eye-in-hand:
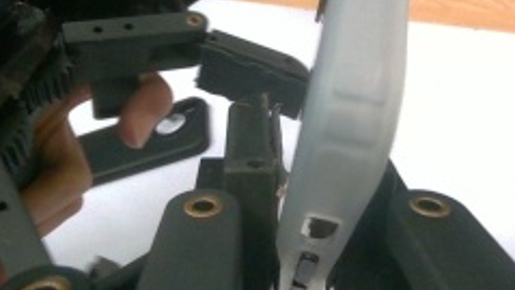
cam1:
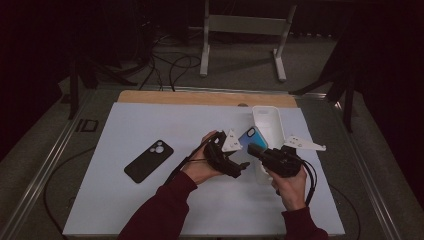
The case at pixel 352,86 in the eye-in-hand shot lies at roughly six centimetres from the camera.
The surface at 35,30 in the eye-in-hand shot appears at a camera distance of fourteen centimetres.
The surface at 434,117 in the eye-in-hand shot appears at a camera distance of thirty-five centimetres.
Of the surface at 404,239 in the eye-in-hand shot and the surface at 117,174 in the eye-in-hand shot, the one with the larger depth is the surface at 117,174 in the eye-in-hand shot.
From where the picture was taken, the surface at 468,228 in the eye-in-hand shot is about seven centimetres away.
